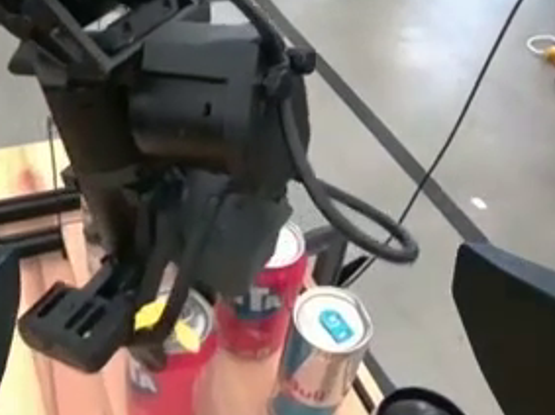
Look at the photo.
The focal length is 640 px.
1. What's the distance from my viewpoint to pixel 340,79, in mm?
The camera sees pixel 340,79 at a depth of 2574 mm.
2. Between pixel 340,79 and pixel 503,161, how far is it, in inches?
The direct distance between pixel 503,161 and pixel 340,79 works out to 26.7 in.
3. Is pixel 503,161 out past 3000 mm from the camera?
nope
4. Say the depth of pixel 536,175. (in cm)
Seen from the camera, pixel 536,175 lies at a depth of 230.7 cm.
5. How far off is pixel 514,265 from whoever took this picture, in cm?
Seen from the camera, pixel 514,265 lies at a depth of 10.0 cm.
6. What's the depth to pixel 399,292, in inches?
From the viewpoint of this photo, pixel 399,292 is 71.9 in away.
